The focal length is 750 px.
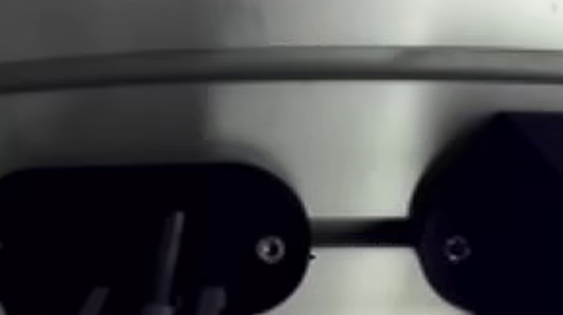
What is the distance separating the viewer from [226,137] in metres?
0.209

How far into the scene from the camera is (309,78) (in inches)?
8.05

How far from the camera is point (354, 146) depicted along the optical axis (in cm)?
20.9

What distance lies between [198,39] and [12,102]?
0.058 meters

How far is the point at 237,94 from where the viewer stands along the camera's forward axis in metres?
0.205

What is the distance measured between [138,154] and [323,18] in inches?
2.55

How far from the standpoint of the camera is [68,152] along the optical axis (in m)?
0.211

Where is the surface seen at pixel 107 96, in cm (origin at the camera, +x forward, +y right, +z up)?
(20.6, -4.9, 1.8)

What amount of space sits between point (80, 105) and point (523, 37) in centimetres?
12.5

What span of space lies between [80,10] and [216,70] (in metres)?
0.042

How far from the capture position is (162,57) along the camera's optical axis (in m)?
0.209

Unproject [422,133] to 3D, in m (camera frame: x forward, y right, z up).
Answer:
(0.207, 0.039, 0.007)

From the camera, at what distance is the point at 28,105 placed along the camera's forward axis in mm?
207

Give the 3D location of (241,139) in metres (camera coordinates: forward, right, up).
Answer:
(0.209, -0.011, 0.005)

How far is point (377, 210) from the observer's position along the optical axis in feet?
0.703

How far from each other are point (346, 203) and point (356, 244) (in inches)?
0.56

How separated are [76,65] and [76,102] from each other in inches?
0.45

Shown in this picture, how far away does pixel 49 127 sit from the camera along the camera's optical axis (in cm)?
20.9
